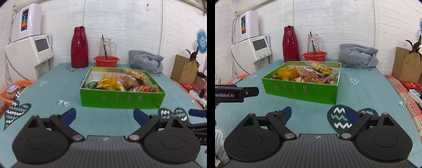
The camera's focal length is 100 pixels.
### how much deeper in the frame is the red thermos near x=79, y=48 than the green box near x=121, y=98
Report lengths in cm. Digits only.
31.8

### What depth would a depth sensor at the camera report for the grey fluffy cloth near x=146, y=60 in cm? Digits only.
63.0

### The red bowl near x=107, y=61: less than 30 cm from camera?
no

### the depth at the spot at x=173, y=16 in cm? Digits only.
54.6

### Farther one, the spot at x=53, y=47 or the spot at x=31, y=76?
spot at x=53, y=47

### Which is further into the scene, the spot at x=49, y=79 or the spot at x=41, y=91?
spot at x=49, y=79

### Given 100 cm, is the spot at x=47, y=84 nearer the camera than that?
yes

